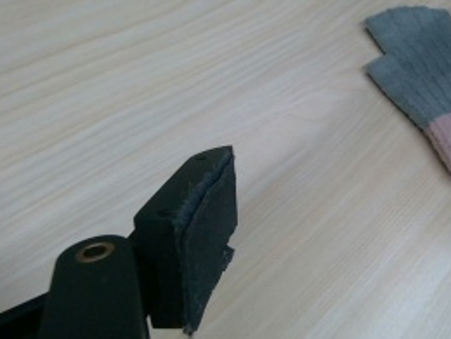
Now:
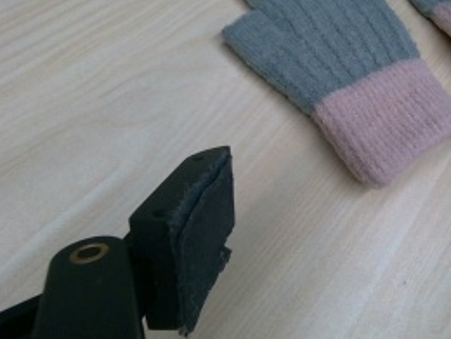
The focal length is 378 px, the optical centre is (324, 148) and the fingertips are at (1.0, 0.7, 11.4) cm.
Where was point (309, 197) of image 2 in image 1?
[419, 184]
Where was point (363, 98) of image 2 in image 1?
out of view
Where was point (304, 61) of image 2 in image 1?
[421, 92]
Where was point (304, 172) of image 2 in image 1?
[417, 168]
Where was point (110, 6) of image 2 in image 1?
[296, 41]
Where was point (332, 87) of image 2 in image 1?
[440, 112]
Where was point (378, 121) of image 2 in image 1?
out of view
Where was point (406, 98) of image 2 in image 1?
out of view
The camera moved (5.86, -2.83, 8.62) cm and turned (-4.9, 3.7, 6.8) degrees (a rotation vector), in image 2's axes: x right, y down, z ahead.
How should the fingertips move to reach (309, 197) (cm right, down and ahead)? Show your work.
In image 1: (419, 184)
Lens distortion: small
Corrected for the turn = (419, 184) rotated by (4.9, -3.7, -6.8) degrees = (395, 141)
Parallax in x = 395 - 309 = 86 px
Pixels from centre = 395 - 324 = 71 px
Depth = (focal length · move right - pixels from centre · move ahead) / parallax = (378 · 5.86 - 71 · 8.62) / 86 = (2215.08 - 612.02) / 86 = 1603.06 / 86 = 18.6 cm
Right of the camera = (x - centre x) · depth / focal length = (309 - 324) · 18.6 / 378 = -0.7 cm
Down from the camera = (y - centre y) · depth / focal length = (197 - 148) · 18.6 / 378 = 2.4 cm
From the fingertips = (right, down, depth) - fingertips = (-0.7, 2.4, 18.6) - (1.0, 0.7, 11.4) = (-1.7, 1.7, 7.2) cm
Between the fingers? no
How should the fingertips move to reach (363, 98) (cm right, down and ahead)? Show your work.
In image 1: out of view, so can't triangulate
Depth ≈ 19.5 cm
Right of the camera = (x - centre x) · depth / focal length = (363 - 324) · 19.5 / 378 = 2.0 cm
Down from the camera = (y - centre y) · depth / focal length = (98 - 148) · 19.5 / 378 = -2.6 cm
From the fingertips = (right, down, depth) - fingertips = (2.0, -2.6, 19.5) - (1.0, 0.7, 11.4) = (1.0, -3.3, 8.1) cm
Between the fingers? no
